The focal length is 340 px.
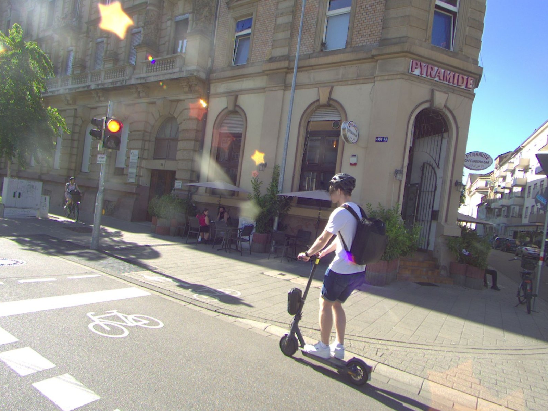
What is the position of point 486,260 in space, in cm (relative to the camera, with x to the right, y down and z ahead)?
(601, 149, 925)

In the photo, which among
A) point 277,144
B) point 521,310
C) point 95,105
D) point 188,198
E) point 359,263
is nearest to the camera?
point 359,263

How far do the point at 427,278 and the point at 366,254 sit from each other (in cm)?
748

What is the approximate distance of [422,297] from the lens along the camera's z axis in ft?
24.6

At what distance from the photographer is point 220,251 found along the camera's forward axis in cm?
1054

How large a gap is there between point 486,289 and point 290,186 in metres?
6.80

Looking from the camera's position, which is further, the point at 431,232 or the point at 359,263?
the point at 431,232

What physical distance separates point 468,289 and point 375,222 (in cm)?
791

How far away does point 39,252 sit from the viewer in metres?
7.92

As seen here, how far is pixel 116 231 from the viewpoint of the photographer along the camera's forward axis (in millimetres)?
12561

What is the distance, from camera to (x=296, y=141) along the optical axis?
11.6 metres

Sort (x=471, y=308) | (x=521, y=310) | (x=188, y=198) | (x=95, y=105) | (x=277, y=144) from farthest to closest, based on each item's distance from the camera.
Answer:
(x=95, y=105)
(x=188, y=198)
(x=277, y=144)
(x=521, y=310)
(x=471, y=308)

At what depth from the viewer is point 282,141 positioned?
11947 millimetres

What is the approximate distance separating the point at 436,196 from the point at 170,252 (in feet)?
26.9

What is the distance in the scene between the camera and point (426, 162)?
11.2 metres

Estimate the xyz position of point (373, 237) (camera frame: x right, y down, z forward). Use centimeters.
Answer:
(90, 28, 303)

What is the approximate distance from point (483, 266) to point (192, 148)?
11280 mm

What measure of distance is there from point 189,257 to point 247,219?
123 inches

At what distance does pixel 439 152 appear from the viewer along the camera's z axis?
10621 millimetres

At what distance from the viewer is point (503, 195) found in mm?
61587

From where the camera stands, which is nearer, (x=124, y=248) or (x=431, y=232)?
(x=124, y=248)

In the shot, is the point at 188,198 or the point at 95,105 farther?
the point at 95,105

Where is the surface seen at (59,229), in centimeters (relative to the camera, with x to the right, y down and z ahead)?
(-719, 78, 1163)
